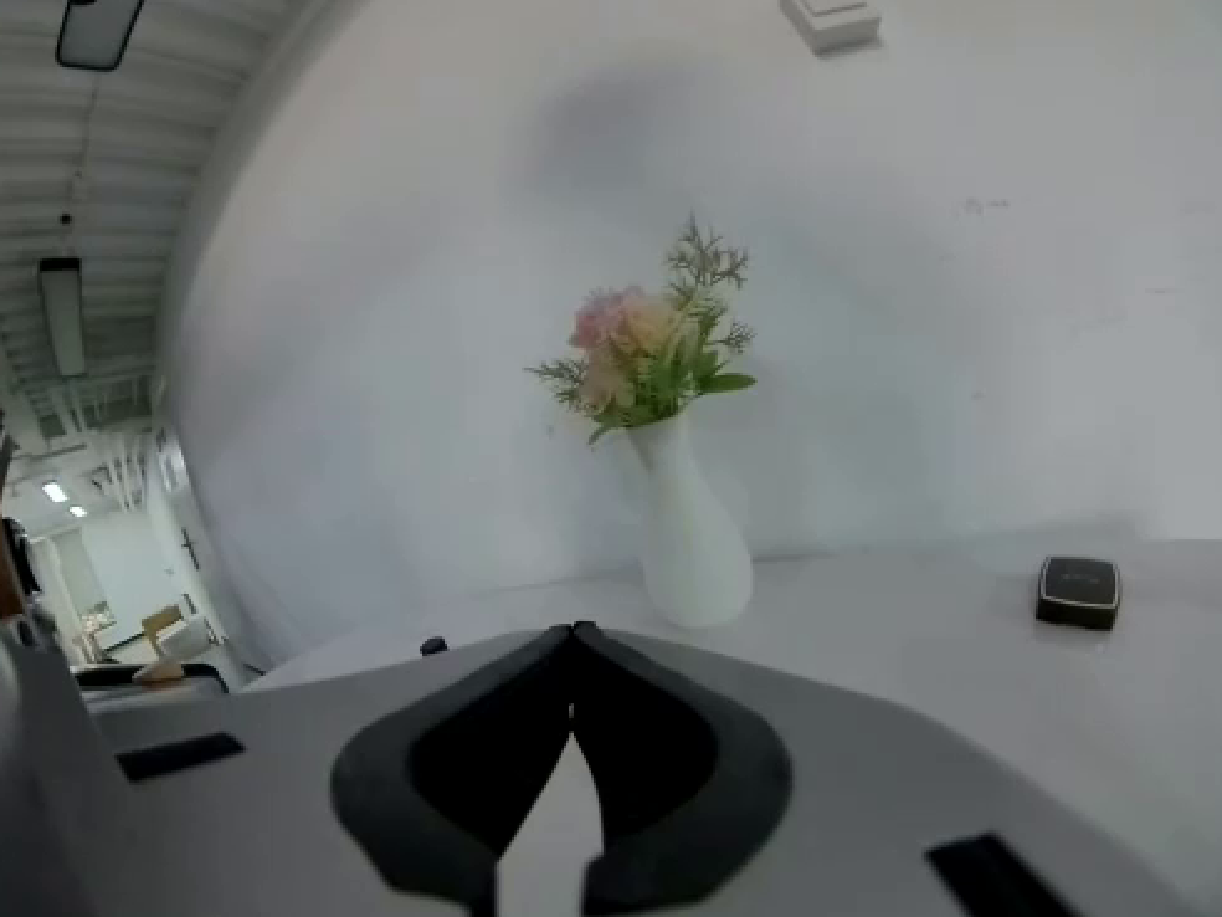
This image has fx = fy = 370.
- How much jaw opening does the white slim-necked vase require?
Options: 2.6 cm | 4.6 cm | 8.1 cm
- 8.1 cm
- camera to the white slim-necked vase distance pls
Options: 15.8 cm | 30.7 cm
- 30.7 cm
